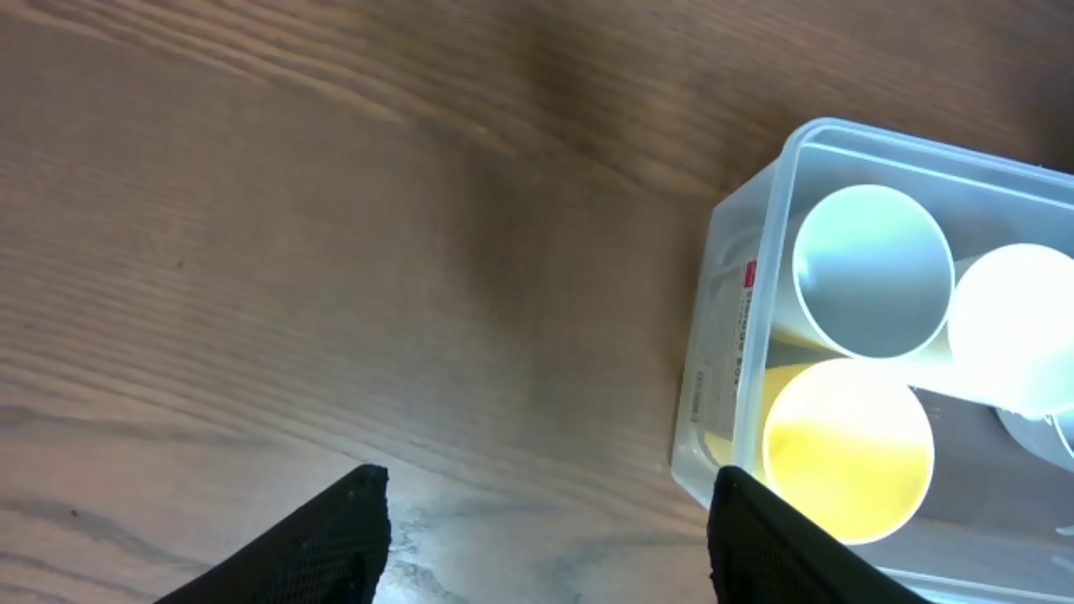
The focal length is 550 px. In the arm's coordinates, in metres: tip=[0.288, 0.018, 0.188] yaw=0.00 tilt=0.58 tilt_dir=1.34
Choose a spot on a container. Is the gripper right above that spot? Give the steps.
Container: at (982, 547)
Spot straight below the gripper: (480, 406)
Offset right in the picture: about 0.300 m
Offset up in the picture: about -0.084 m
Picture right, in the arm's axes = (cos(yaw), sin(yaw)) = (cos(0.00), sin(0.00)) = (1.000, 0.000)
Picture up, in the arm's axes = (-sin(yaw), cos(yaw)) = (0.000, 1.000)
Move = offset right * picture right + offset up * picture up = 0.300 * (1.000, 0.000) + (-0.084) * (0.000, 1.000) = (0.300, -0.084) m
Goal = tip + move = (0.288, 0.018) + (0.300, -0.084) = (0.588, -0.066) m
Distance to move = sqrt(0.300^2 + (-0.084)^2) = 0.312 m
Lined up (within 0.02 m)? 0.312 >= 0.02, so no
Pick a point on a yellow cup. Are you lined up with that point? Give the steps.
Yellow cup: at (848, 450)
Spot straight below the gripper: (480, 406)
Offset right in the picture: about 0.160 m
Offset up in the picture: about -0.014 m
Picture right, in the arm's axes = (cos(yaw), sin(yaw)) = (cos(0.00), sin(0.00)) = (1.000, 0.000)
Picture up, in the arm's axes = (-sin(yaw), cos(yaw)) = (0.000, 1.000)
Move = offset right * picture right + offset up * picture up = 0.160 * (1.000, 0.000) + (-0.014) * (0.000, 1.000) = (0.160, -0.014) m
Goal = tip + move = (0.288, 0.018) + (0.160, -0.014) = (0.448, 0.004) m
Distance to move = sqrt(0.160^2 + (-0.014)^2) = 0.161 m
Lined up (within 0.02 m)? 0.161 >= 0.02, so no
